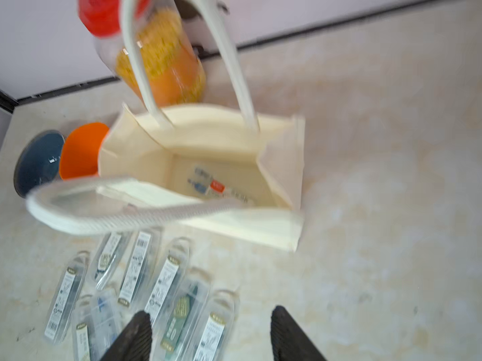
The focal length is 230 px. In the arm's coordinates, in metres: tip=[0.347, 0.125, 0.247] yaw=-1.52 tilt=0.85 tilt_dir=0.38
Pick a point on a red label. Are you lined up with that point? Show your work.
Red label: pixel (215, 185)
Spot straight below the gripper: (273, 292)
Offset right in the picture ~ -0.075 m
Offset up in the picture ~ 0.147 m
Picture right, in the arm's axes = (cos(yaw), sin(yaw)) = (cos(-1.52), sin(-1.52)) = (0.051, -0.999)
Picture up, in the arm's axes = (-sin(yaw), cos(yaw)) = (0.999, 0.051)
Move = offset right * picture right + offset up * picture up = -0.075 * (0.051, -0.999) + 0.147 * (0.999, 0.051) = (0.143, 0.082) m
Target = tip + move = (0.347, 0.125) + (0.143, 0.082) = (0.490, 0.207) m
Length of the move = sqrt(0.143**2 + 0.082**2) = 0.165 m
Lined up (within 0.02 m)? 0.165 >= 0.02, so no
